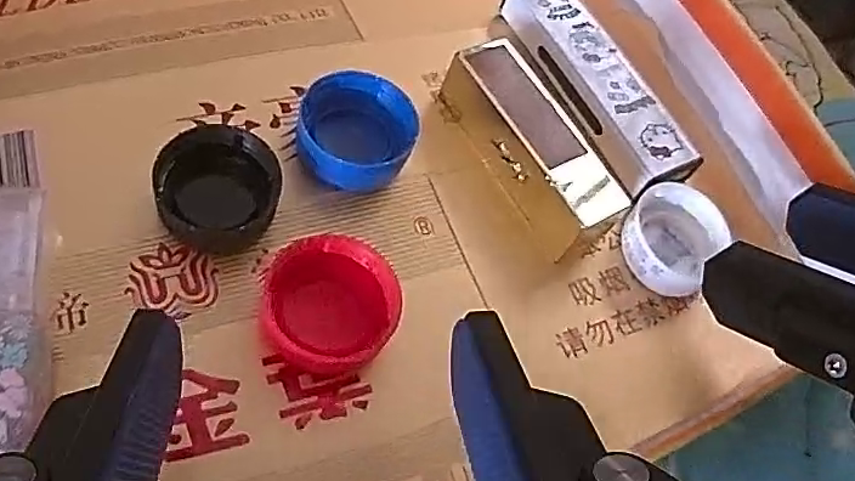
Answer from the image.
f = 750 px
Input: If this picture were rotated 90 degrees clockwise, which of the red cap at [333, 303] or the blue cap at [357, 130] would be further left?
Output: the red cap
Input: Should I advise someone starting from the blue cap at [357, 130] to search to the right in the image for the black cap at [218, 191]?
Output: no
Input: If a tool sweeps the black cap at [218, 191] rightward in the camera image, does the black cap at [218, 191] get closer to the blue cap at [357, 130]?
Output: yes
